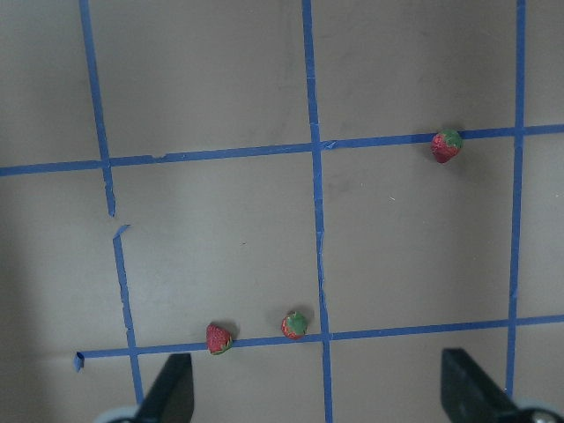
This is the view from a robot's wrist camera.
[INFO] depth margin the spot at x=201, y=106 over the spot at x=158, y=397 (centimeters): 34.7
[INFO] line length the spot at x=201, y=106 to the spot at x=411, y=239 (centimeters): 29.3
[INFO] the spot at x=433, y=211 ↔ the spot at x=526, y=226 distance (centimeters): 11.8
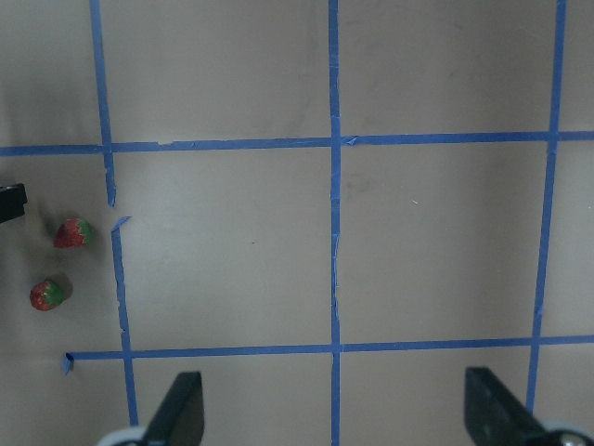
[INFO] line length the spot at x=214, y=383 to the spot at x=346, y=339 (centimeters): 16.6
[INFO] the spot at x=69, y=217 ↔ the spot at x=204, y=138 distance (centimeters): 17.5
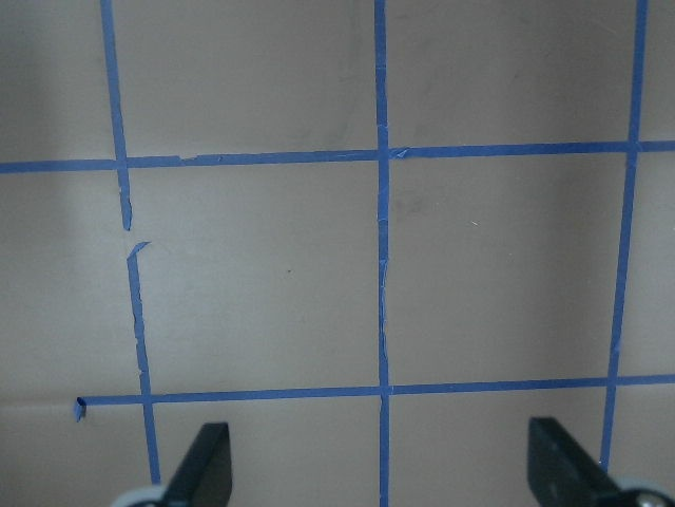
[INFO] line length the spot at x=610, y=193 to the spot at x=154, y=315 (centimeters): 46.0
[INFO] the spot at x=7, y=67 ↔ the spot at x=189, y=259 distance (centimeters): 23.2
